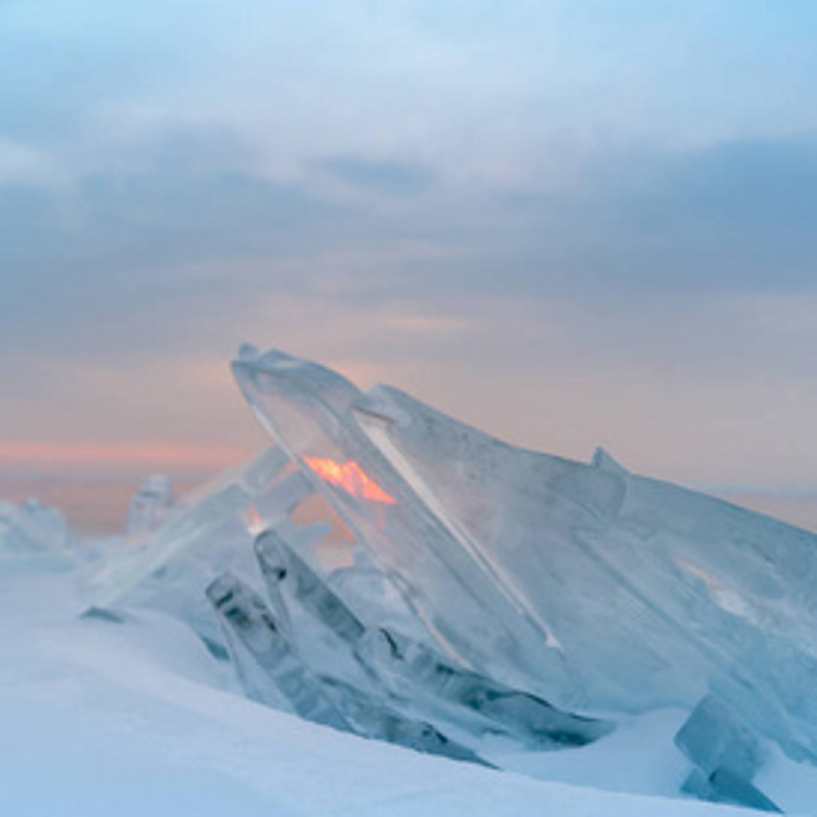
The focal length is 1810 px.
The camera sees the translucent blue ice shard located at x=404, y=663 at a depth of 2.69 meters.
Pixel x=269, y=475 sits 3.34 meters from the camera.
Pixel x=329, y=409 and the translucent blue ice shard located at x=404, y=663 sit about 0.39 meters from each other.
